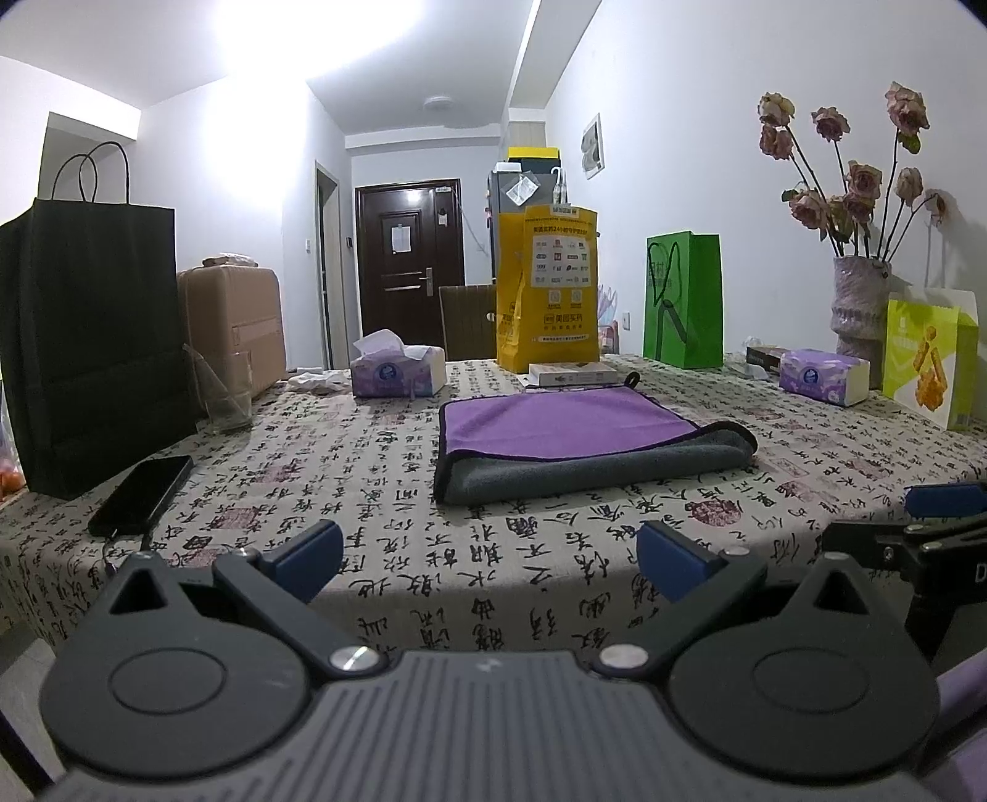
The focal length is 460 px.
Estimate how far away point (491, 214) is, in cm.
328.9
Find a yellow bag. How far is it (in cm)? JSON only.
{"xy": [549, 297], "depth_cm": 79.0}
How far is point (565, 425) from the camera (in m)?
0.51
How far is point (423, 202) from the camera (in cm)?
464.8
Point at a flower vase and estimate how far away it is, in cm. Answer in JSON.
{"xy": [861, 303], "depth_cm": 59.6}
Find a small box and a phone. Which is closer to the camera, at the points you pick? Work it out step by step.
Small box: pixel (571, 374), depth ≈ 71.6 cm
Phone: pixel (142, 494), depth ≈ 33.4 cm
Compare the depths: 33.4 < 71.6
Closer to the camera: phone
